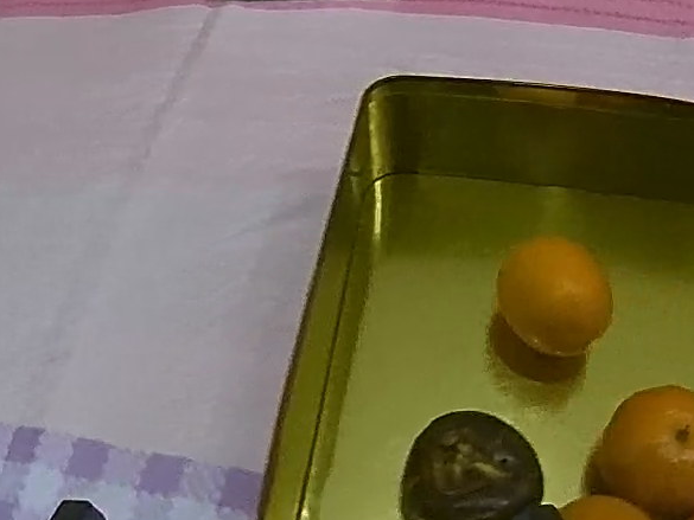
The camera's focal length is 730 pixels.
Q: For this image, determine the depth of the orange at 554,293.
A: 7.9 inches
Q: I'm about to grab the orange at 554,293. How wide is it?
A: 1.5 inches
